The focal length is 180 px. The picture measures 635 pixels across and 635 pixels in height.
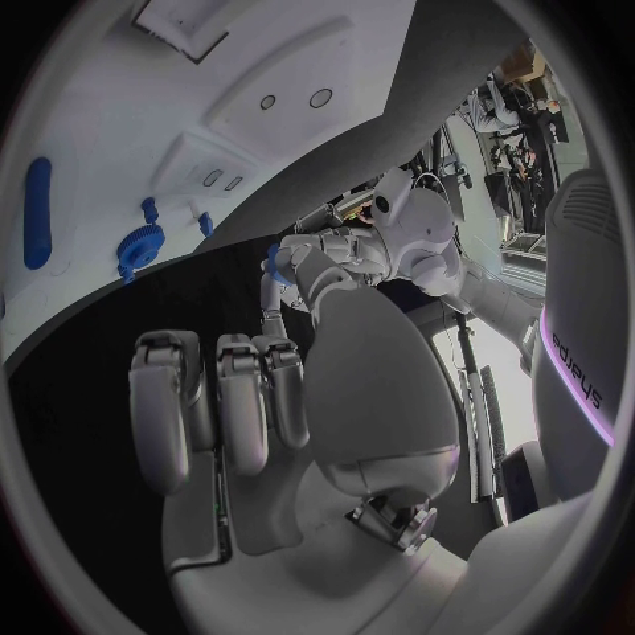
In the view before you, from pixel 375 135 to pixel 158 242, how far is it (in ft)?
1.161

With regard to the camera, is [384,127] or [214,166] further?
[384,127]

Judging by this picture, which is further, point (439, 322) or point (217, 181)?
point (439, 322)

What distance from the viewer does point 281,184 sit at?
28.8 cm

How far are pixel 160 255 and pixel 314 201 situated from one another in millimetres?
464

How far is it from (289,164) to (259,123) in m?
0.120

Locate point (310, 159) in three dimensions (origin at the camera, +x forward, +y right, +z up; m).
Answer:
(0.247, -0.004, 0.206)

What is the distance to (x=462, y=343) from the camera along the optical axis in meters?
0.550

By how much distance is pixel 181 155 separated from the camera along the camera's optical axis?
8.9 cm

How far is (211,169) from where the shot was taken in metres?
0.128

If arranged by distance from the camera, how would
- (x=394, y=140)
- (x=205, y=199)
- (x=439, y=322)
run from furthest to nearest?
(x=439, y=322)
(x=394, y=140)
(x=205, y=199)

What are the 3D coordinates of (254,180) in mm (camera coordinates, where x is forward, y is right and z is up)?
(205, -78, 147)

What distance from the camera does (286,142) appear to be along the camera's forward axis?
15.7 cm

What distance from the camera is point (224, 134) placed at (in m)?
0.099

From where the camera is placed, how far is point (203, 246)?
0.341 metres

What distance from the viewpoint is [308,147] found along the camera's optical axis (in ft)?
0.640

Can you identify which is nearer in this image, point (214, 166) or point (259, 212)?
point (214, 166)

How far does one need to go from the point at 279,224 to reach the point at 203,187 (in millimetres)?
490

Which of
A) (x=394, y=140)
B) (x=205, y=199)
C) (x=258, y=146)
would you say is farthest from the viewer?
(x=394, y=140)

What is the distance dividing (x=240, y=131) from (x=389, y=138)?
310 mm

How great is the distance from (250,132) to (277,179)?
0.523 feet

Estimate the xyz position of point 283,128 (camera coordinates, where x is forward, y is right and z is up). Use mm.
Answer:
(132, -28, 143)

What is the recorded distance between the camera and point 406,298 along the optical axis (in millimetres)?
2863
